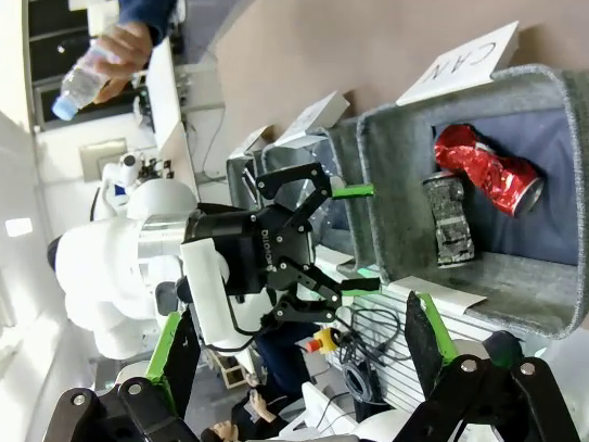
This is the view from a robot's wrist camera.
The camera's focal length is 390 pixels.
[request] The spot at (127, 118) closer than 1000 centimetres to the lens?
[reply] yes
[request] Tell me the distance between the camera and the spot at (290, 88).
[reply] The range from the camera to the spot at (290, 88) is 81 centimetres.
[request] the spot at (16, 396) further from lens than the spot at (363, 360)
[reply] yes
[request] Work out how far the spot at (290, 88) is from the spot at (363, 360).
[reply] The spot at (363, 360) lies at a distance from the spot at (290, 88) of about 75 centimetres.
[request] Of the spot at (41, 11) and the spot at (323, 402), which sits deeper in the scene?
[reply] Comparing the spot at (323, 402) and the spot at (41, 11), the more distant object is the spot at (41, 11).
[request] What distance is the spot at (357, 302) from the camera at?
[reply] From the viewpoint of this photo, the spot at (357, 302) is 104 centimetres away.
